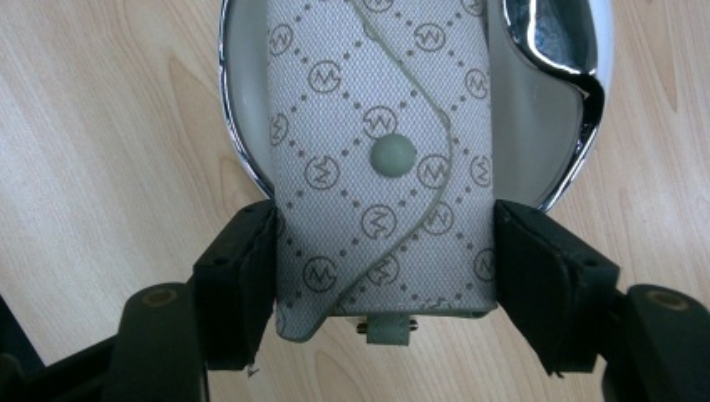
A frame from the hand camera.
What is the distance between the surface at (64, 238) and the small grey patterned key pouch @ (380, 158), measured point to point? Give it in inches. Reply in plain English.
The real-world distance between the surface at (64, 238) and the small grey patterned key pouch @ (380, 158) is approximately 7.6 in.
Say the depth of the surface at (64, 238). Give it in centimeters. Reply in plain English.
The surface at (64, 238) appears at a camera distance of 19.0 cm.
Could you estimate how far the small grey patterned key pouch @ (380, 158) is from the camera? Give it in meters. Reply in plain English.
The small grey patterned key pouch @ (380, 158) has a depth from the camera of 0.082 m.
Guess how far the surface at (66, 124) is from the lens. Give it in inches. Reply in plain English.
Looking through the camera, the surface at (66, 124) is about 7.2 in away.
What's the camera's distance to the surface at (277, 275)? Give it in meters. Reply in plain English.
The depth of the surface at (277, 275) is 0.086 m.
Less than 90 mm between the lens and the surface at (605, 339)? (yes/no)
Yes
